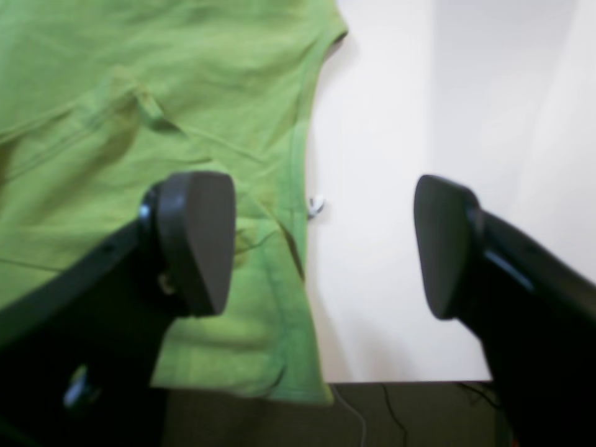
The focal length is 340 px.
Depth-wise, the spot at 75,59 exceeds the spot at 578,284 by 145 mm.
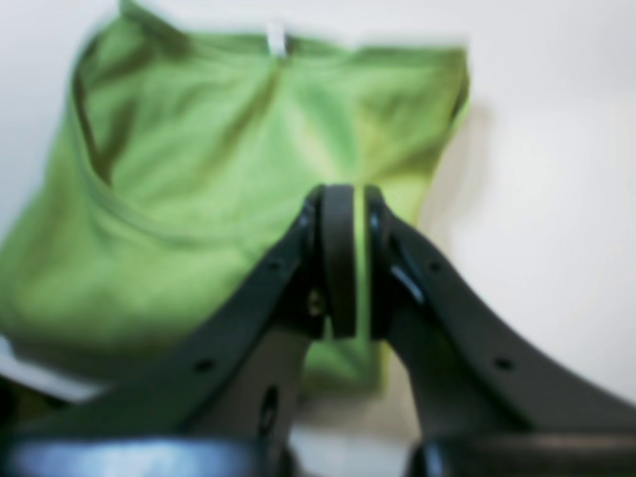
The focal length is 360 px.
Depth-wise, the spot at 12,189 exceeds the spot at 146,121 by 38 mm.
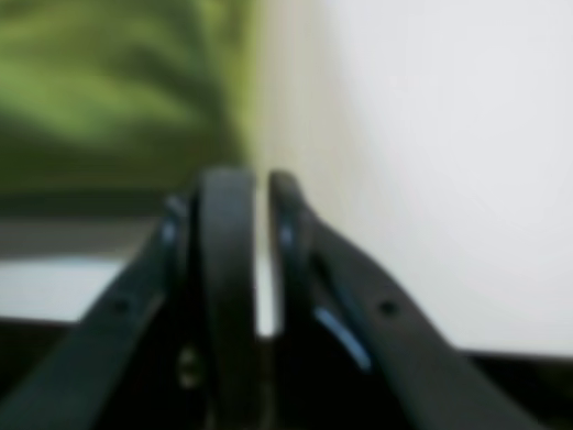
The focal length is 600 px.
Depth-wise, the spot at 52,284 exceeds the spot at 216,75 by 28 mm.
